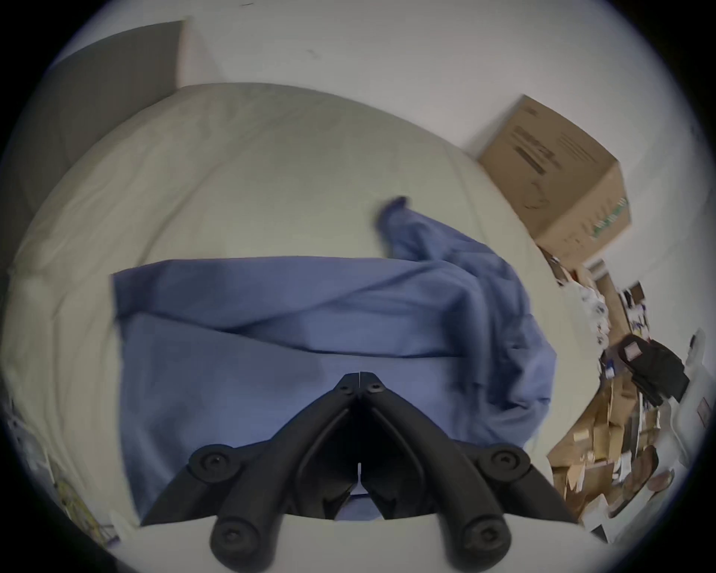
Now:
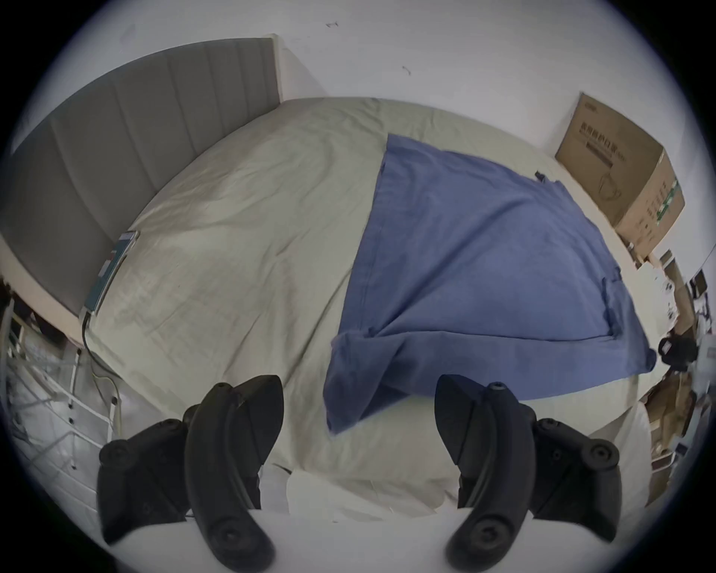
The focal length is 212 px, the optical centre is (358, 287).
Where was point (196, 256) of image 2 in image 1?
out of view
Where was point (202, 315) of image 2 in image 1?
out of view
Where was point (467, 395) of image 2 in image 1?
on the gripper
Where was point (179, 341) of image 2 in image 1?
out of view
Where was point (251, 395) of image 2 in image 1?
on the gripper
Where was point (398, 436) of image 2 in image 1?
out of view
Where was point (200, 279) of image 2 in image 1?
out of view
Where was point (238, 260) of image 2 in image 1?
out of view
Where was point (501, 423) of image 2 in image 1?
on the gripper
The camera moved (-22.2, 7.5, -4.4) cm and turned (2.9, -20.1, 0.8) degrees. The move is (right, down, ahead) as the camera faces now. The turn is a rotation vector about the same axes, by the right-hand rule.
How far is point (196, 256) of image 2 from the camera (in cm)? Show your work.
In image 1: out of view, so can't triangulate
Estimated depth ≈ 21.0 cm
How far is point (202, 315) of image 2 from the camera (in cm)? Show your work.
In image 1: out of view, so can't triangulate
Estimated depth ≈ 17.2 cm
